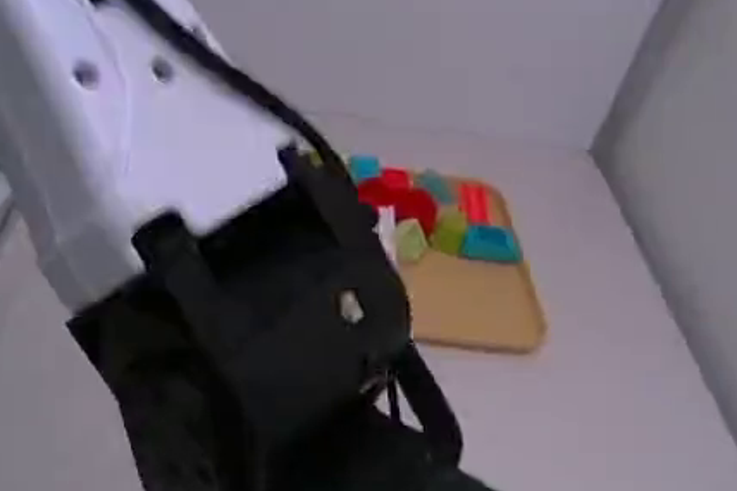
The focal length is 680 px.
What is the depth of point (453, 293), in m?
0.658
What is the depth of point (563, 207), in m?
0.802
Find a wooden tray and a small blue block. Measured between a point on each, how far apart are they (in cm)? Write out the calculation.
Wooden tray: at (477, 305), depth ≈ 65.0 cm
Small blue block: at (484, 242), depth ≈ 69.3 cm
Difference across the image ≈ 6.9 cm
Depth difference = 69.3 − 65.0 = 4.3 cm
Straight-line distance = √(difference across the image² + depth difference²) = √(6.9² + 4.3²) = 8.1 cm
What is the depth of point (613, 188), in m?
0.869
